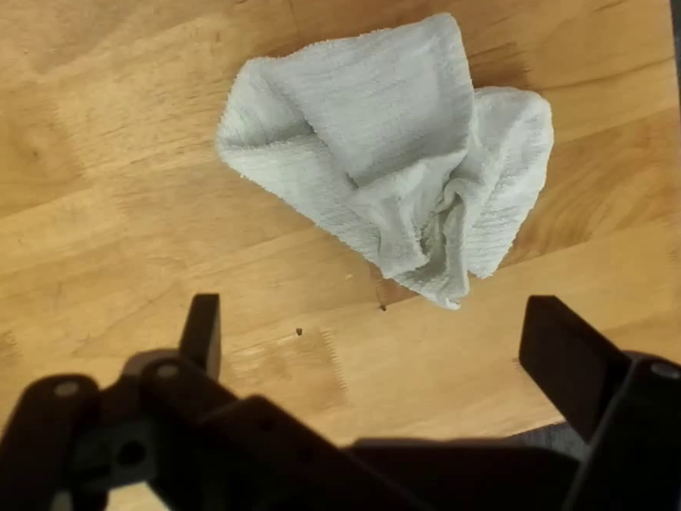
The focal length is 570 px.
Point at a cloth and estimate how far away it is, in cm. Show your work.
Location: (403, 154)
Edges: (290, 55), (523, 220)
Apparent size = sqrt((523 - 290)**2 + (220 - 55)**2) = 286 px
Real size ~ 18.5 cm
Depth = focal length * real size / apparent size = 570 * 18.5 / 286 = 36.9 cm
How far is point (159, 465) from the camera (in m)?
0.115
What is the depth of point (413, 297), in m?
0.420
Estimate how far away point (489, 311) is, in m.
0.428
